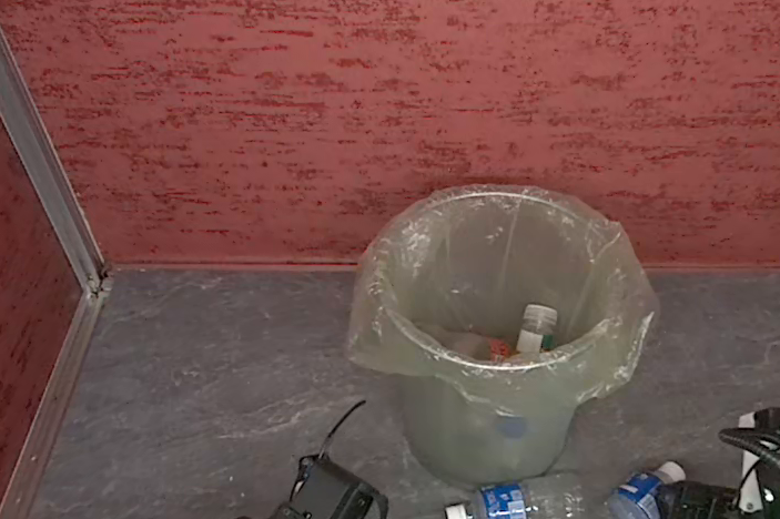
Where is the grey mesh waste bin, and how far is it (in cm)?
(496, 314), 102.1 cm
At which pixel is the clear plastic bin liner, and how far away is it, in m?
(512, 302), 1.010 m
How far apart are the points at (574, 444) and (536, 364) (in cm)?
30.8
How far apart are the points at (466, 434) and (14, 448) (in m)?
0.625
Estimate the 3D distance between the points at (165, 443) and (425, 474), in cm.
34.2
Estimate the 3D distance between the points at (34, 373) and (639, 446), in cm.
84.0
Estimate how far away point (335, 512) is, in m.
0.692
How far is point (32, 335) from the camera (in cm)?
112.1
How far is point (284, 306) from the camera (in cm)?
121.0
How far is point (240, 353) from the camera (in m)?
1.141
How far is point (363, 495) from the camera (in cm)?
70.7
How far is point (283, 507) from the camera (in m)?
0.692
